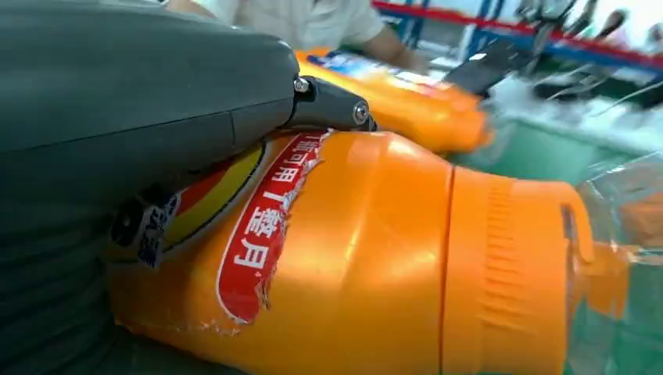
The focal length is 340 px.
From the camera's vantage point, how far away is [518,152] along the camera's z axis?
54.0 cm
